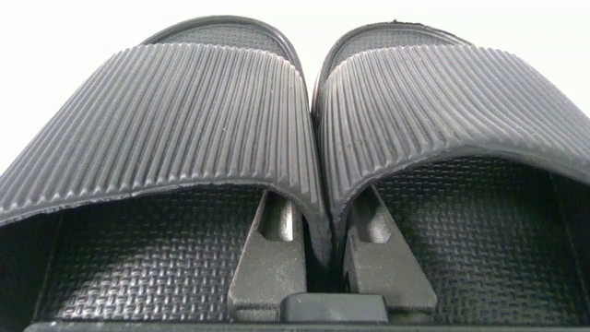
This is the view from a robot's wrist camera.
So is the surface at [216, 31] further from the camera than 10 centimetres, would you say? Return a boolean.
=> true
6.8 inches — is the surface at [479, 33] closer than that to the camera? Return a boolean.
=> false
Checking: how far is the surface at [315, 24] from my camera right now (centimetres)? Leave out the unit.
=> 34.0
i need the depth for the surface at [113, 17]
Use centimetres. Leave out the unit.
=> 39.7
